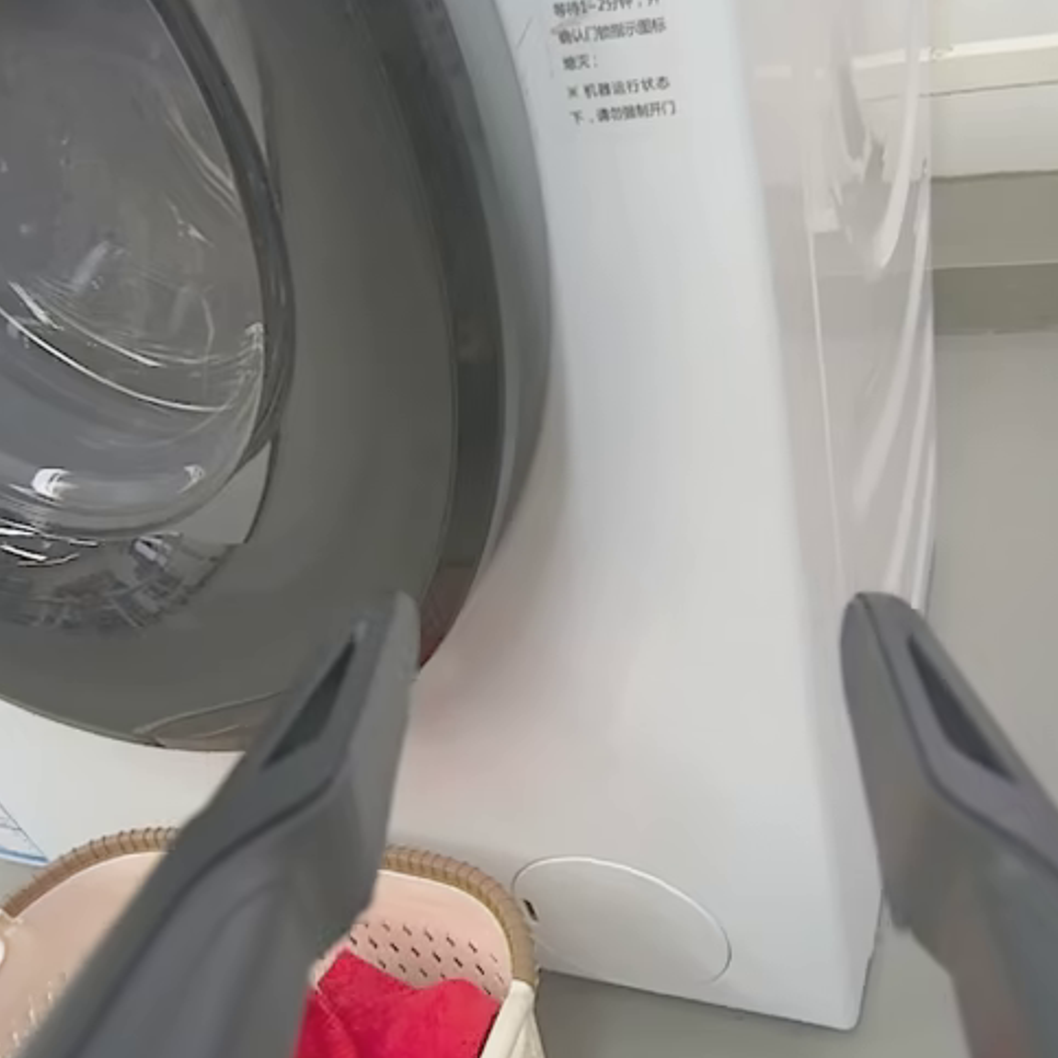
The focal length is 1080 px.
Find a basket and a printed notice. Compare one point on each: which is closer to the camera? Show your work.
Basket: pixel (434, 929), depth ≈ 50.0 cm
Printed notice: pixel (610, 9), depth ≈ 27.0 cm
Depths: 27.0 < 50.0
Closer: printed notice
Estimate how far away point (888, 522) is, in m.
0.54
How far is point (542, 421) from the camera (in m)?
0.34
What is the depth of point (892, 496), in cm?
55.6
